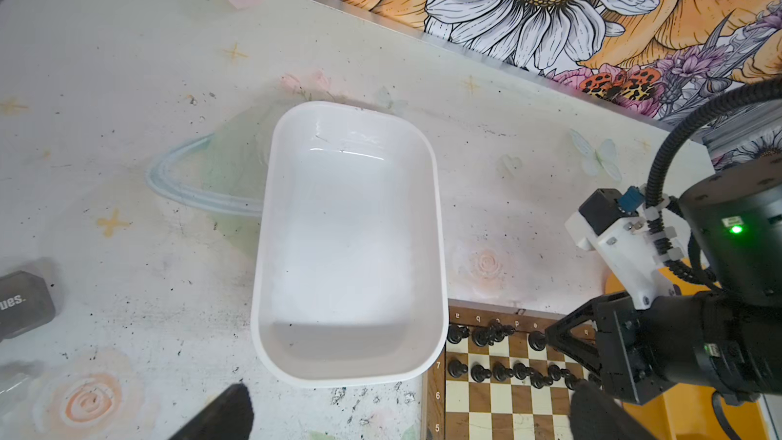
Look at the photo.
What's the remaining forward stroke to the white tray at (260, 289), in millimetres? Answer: 143 millimetres more.
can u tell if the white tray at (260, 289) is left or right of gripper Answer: Left.
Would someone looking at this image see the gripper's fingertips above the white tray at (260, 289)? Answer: No.
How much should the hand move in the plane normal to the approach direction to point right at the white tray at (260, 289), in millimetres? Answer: It's 116 millimetres to the left and 73 millimetres down.
